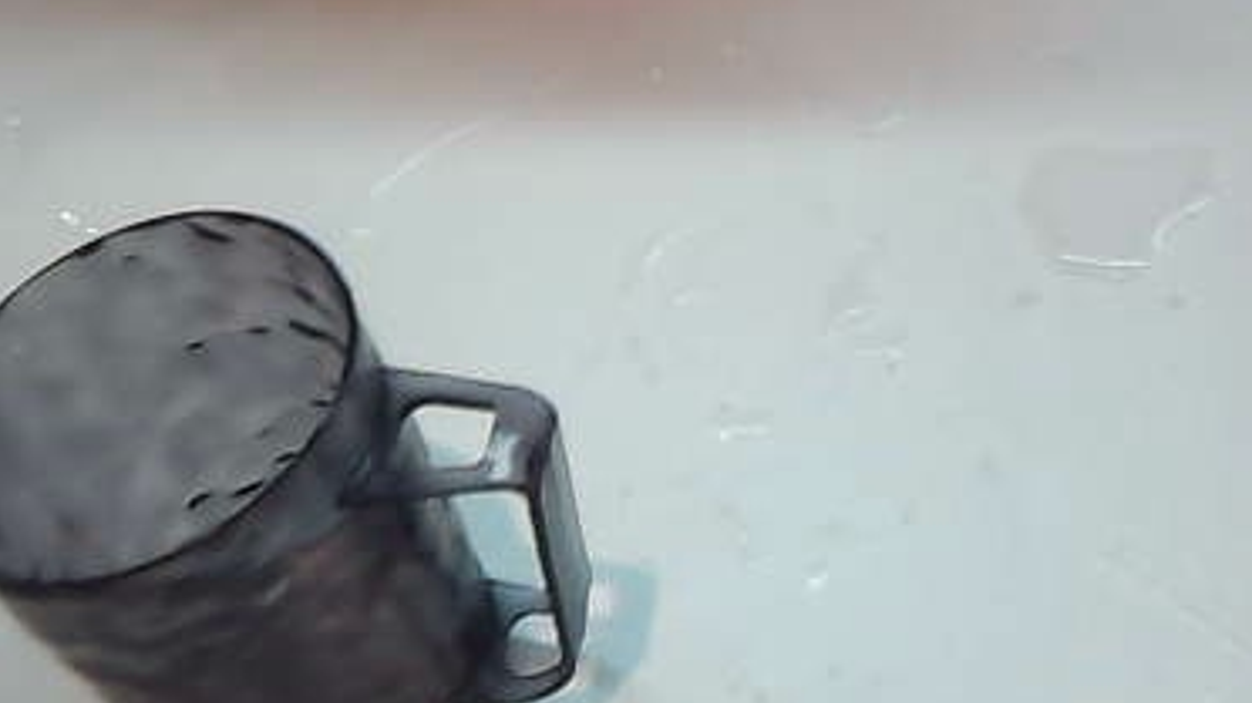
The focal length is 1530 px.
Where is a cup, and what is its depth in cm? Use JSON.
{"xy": [206, 536], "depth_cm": 22.6}
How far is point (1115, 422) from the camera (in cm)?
30.8
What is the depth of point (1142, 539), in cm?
29.1
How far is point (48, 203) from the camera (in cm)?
44.7
